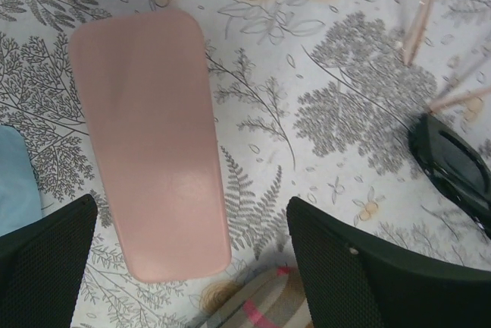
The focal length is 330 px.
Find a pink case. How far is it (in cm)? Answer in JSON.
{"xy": [151, 135], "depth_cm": 17.8}
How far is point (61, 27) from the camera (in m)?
0.183
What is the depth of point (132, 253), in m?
0.205
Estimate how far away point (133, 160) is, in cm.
18.2
